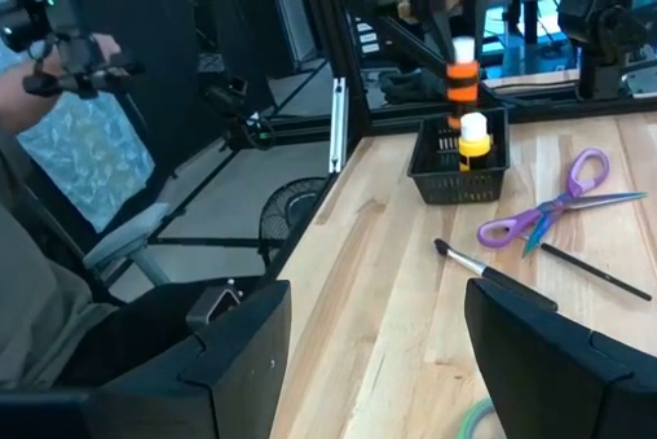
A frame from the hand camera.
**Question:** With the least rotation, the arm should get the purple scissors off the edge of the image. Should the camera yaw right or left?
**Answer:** left

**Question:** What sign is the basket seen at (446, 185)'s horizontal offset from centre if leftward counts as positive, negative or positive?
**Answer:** negative

